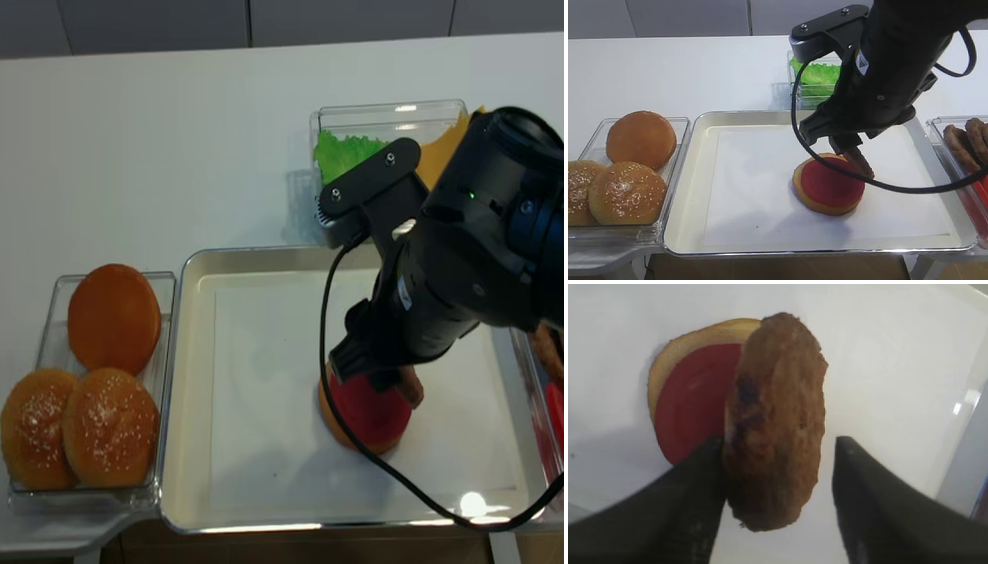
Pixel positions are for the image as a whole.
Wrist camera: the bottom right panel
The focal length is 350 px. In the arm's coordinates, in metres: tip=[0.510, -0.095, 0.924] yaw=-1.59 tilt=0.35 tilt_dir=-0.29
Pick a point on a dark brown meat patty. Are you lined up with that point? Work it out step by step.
Dark brown meat patty: at (776, 422)
Going straight down, the gripper lands at: (781, 462)
Offset right in the picture ≈ -0.003 m
Offset up in the picture ≈ 0.016 m
Picture right, in the arm's axes = (cos(yaw), sin(yaw)) = (cos(-1.59), sin(-1.59)) = (-0.019, -1.000)
Picture up, in the arm's axes = (-sin(yaw), cos(yaw)) = (1.000, -0.019)
Move = offset right × picture right + offset up × picture up = -0.003 × (-0.019, -1.000) + 0.016 × (1.000, -0.019) = (0.016, 0.003) m
New position = tip + move = (0.510, -0.095) + (0.016, 0.003) = (0.526, -0.092) m
Length of the move = √(0.016² + 0.003²) = 0.016 m
Lined up (within 0.02 m)? 0.016 < 0.02, so yes
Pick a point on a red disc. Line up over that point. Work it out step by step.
Red disc: at (694, 408)
Going straight down, the gripper lands at: (781, 462)
Offset right in the picture ≈ -0.038 m
Offset up in the picture ≈ 0.012 m
Picture right, in the arm's axes = (cos(yaw), sin(yaw)) = (cos(-1.59), sin(-1.59)) = (-0.019, -1.000)
Picture up, in the arm's axes = (-sin(yaw), cos(yaw)) = (1.000, -0.019)
Move = offset right × picture right + offset up × picture up = -0.038 × (-0.019, -1.000) + 0.012 × (1.000, -0.019) = (0.013, 0.038) m
New position = tip + move = (0.510, -0.095) + (0.013, 0.038) = (0.523, -0.057) m
Length of the move = √(0.013² + 0.038²) = 0.040 m
Lined up before the move (within 0.02 m)? 0.040 ≥ 0.02, so no
